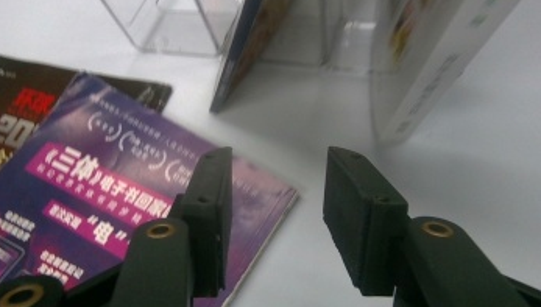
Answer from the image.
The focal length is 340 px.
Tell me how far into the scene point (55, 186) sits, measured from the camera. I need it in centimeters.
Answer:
Roughly 21.2 cm.
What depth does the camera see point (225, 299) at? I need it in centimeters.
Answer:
Roughly 17.3 cm.
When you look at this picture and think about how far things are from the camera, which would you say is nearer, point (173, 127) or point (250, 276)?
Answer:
Point (250, 276).
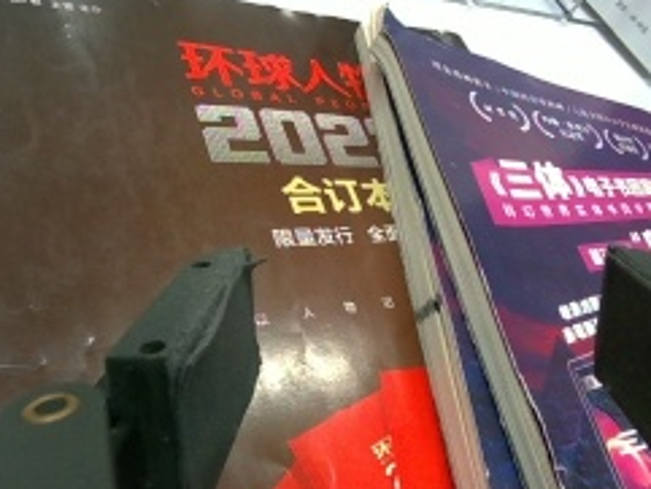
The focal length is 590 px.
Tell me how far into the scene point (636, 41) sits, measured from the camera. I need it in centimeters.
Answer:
Roughly 34.0 cm.
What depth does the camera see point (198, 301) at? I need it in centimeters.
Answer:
Roughly 8.0 cm.
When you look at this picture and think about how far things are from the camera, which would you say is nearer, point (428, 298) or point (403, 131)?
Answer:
Point (428, 298).
